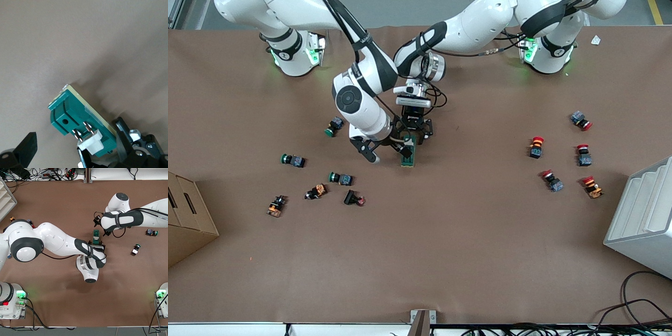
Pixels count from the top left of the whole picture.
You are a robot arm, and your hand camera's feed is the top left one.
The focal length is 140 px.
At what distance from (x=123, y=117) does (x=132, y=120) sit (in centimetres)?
1.7

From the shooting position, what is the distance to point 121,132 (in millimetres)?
140

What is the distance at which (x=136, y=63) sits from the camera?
7.35 inches

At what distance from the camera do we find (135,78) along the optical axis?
194 mm

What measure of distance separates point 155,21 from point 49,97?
0.618ft

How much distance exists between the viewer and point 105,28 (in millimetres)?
178

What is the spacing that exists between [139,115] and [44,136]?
177 mm

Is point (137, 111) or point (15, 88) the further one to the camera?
point (15, 88)

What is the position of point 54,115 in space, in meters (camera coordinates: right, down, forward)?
(-0.042, 0.045, 0.194)

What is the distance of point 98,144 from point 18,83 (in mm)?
163

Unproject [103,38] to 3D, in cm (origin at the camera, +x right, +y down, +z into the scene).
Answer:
(2.6, -6.2, 18.3)

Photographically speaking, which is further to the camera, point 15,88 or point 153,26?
point 15,88

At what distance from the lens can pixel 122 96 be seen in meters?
0.207

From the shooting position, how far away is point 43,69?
0.697 ft

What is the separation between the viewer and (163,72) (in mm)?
184

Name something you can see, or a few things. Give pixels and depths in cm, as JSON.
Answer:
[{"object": "switch", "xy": [74, 117], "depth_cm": 18.0}]

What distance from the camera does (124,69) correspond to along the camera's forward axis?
0.632 feet

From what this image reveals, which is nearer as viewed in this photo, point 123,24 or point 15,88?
point 123,24
